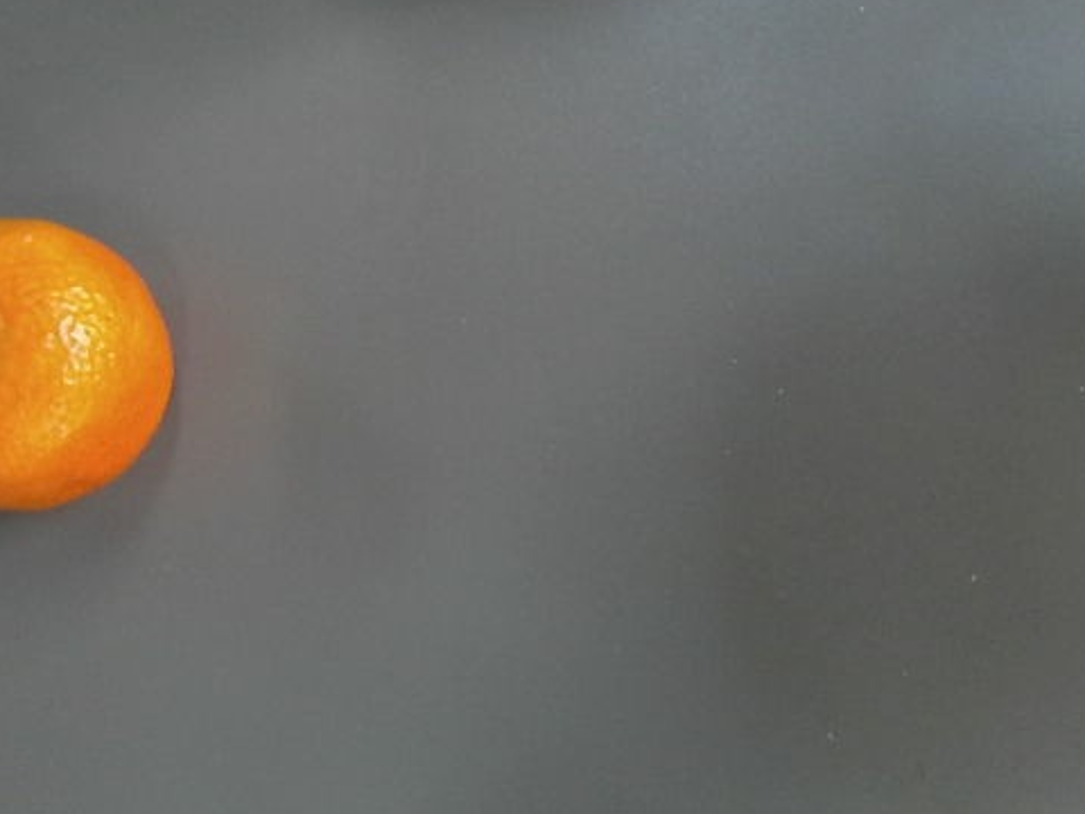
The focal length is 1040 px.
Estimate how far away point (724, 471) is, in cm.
27.6
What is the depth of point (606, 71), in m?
0.30
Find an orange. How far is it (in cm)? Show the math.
Pixel: (10, 342)
Opposite edges: (12, 220), (12, 509)
Size in the image = 509 - 220 = 289 px
Actual size: about 6.8 cm
Distance from the camera = focal length * actual size / size in the image = 1040 * 6.8 / 289 = 24.5 cm
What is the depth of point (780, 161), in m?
0.29
